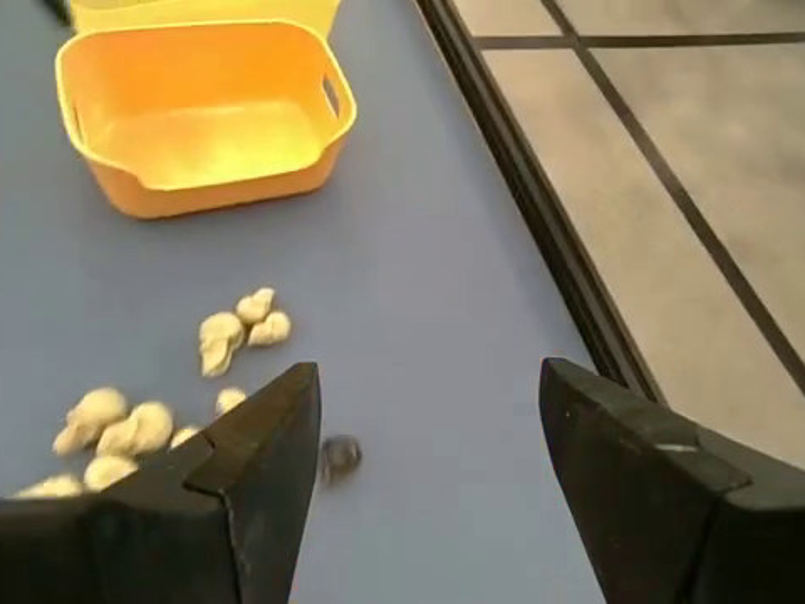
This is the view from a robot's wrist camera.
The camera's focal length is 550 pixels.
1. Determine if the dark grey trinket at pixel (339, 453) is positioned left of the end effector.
Yep
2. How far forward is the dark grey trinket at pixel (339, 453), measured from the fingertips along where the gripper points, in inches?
5.0 inches
